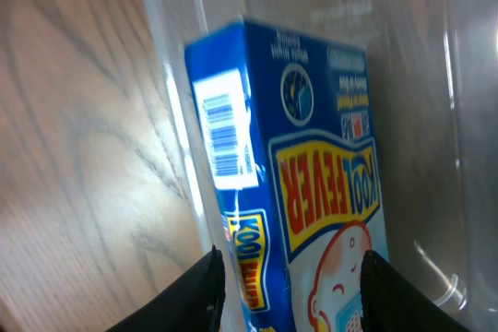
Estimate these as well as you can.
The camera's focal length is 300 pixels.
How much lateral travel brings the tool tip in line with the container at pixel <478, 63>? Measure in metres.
Roughly 0.107 metres right for the container at pixel <478, 63>.
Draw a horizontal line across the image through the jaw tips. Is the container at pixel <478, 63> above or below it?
The container at pixel <478, 63> appears above the jaw tips in the image.
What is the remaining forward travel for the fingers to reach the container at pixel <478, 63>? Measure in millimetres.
110 millimetres forward.
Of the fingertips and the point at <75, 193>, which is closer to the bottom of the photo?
The fingertips are closer to the bottom edge than the point at <75, 193>.
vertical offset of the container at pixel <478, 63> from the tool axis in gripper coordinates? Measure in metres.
The gripper's vertical error to the container at pixel <478, 63>, expressed in its own frame, is 0.053 metres up.
